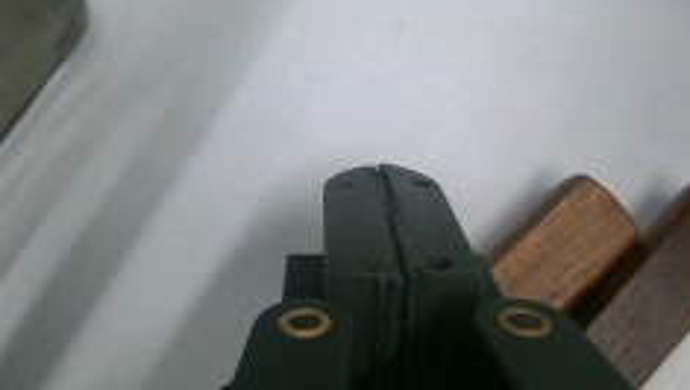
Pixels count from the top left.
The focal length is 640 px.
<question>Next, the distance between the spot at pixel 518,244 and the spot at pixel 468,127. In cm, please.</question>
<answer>roughly 2.9 cm</answer>
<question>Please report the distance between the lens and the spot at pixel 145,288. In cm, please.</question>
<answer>Roughly 10.5 cm from the viewpoint.</answer>
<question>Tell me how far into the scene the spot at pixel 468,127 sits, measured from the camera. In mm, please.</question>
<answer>I'd estimate 127 mm.</answer>
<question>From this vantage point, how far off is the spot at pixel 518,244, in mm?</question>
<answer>It's 108 mm away.</answer>
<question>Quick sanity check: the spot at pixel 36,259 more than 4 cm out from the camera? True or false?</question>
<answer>True</answer>
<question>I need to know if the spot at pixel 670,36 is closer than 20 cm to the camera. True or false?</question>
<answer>True</answer>
